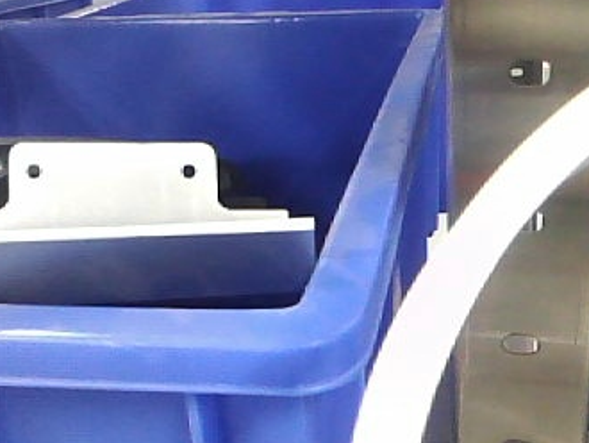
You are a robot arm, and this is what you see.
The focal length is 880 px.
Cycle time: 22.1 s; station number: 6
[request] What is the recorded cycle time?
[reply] The recorded cycle time is 22.1 s.
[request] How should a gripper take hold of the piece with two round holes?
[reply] Grip it gently by its raised tab and lift it straight up so it clears the sides around it.
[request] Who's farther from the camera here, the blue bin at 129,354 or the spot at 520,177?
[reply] blue bin
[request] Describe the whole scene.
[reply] A blue plastic bin fills much of the view, with a pale flat piece that has two holes sitting inside it. A white curved band sweeps across the right side in front of a grey metal upright with slots. Part of another blue container shows at the top edge.
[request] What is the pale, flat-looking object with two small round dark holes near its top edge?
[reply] A metal plate or bracket
